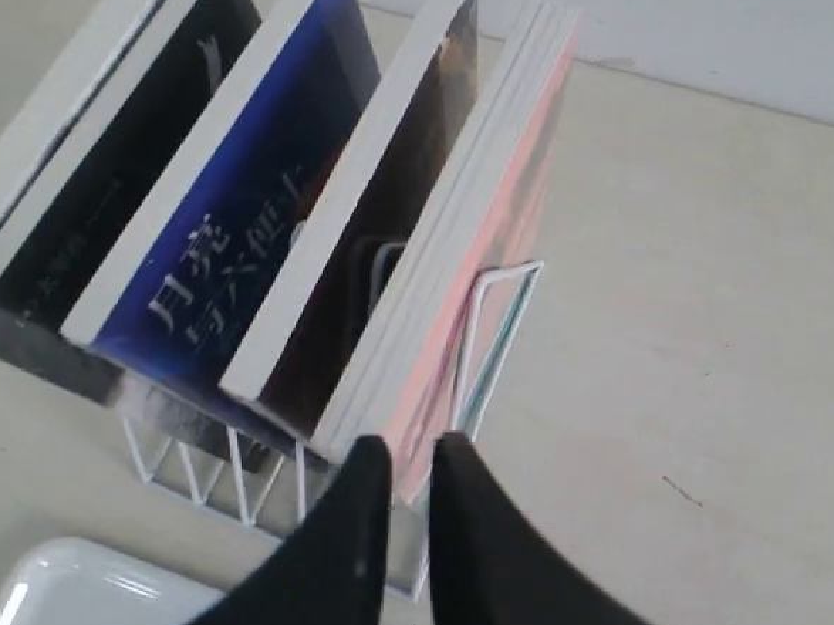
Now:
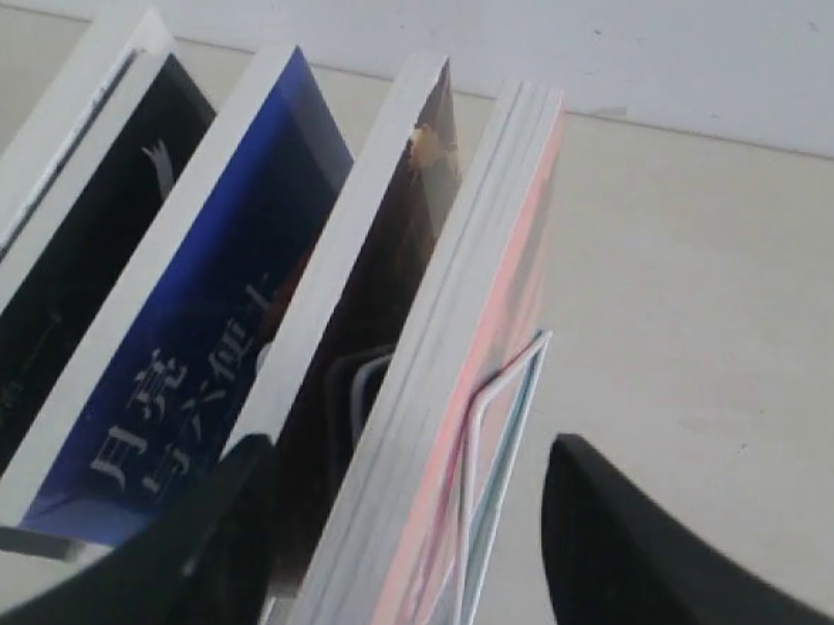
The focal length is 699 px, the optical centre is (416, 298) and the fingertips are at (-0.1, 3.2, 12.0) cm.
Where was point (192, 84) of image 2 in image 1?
out of view
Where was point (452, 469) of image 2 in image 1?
[454, 336]
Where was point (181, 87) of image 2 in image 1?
out of view
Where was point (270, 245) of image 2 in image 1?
[304, 142]
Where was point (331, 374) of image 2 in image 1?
[355, 253]
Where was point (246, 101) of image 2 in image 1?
[288, 13]
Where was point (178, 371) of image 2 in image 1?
[222, 238]
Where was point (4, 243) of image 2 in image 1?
[76, 112]
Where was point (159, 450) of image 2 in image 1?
[202, 306]
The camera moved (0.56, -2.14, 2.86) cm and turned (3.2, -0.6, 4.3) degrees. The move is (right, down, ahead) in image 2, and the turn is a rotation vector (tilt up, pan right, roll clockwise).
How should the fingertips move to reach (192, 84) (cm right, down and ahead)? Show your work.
Match in image 1: out of view, so can't triangulate
Depth ~ 21.6 cm
Right of the camera = (x - centre x) * depth / focal length = (192 - 416) * 21.6 / 699 = -6.9 cm
Down from the camera = (y - centre y) * depth / focal length = (84 - 298) * 21.6 / 699 = -6.6 cm
Offset = (right, down, depth) - fingertips = (-6.9, -6.6, 21.6) - (-0.1, 3.2, 12.0) = (-6.8, -9.8, 9.6) cm
Is that point where the fingertips would close? no
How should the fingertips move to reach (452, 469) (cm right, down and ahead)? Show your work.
Match in image 1: (454, 336)
Lens distortion: small
Without the rotation = (454, 336) rotated by (-3.2, 0.6, -4.3) degrees = (466, 372)
Disparity in y = 372 - 469 = -97 px
Pixels from centre = 372 - 298 = 74 px
Depth = (focal length * move down - pixels from centre * move ahead) / disparity = (699 * (-2.14) - 74 * 2.86) / (-97) = (-1495.86 - 211.64) / (-97) = -1707.5 / (-97) = 17.6 cm
Right of the camera = (x - centre x) * depth / focal length = (452 - 416) * 17.6 / 699 = 0.9 cm
Down from the camera = (y - centre y) * depth / focal length = (469 - 298) * 17.6 / 699 = 4.3 cm
Offset = (right, down, depth) - fingertips = (0.9, 4.3, 17.6) - (-0.1, 3.2, 12.0) = (1.0, 1.1, 5.6) cm
Is that point where the fingertips would close? no
